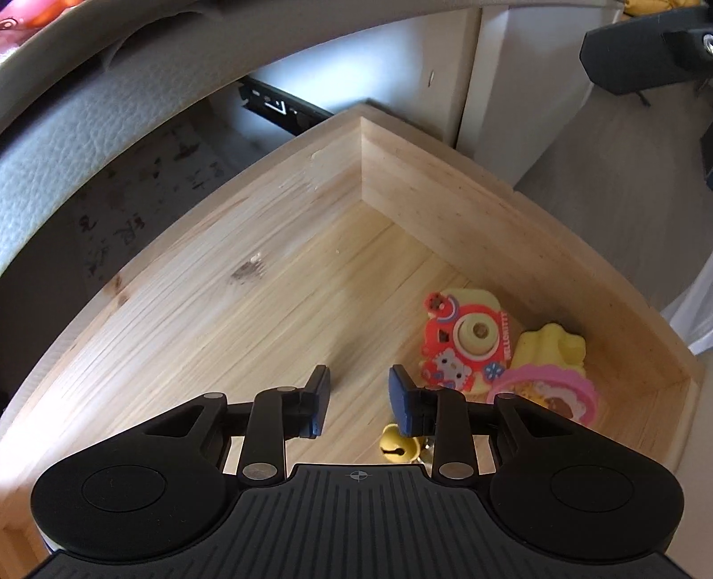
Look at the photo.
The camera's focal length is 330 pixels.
Tell me if the spot at [465, 419] is nearer to the camera than 8 in. True or false?
true
Tell me if the spot at [381, 261] is nearer to the camera than 6 in. True or false?
false
Tell me if the spot at [519, 50] is nearer to the camera than 10 in. True or false?
true
Tell me if the spot at [132, 380] is nearer to the camera than 20 in. True or false?
true
Tell me if the spot at [519, 524] is nearer to the camera than 0.8 in. True or false?
false
Tell me if the spot at [375, 233] is nearer to the camera than 3.8 in. True or false?
false
What is the distance between the camera and the spot at [179, 498] (inches)?
approximately 1.9 in
Distance of the spot at [381, 261] relative to the spot at [465, 419] (inches)?
approximately 5.7 in
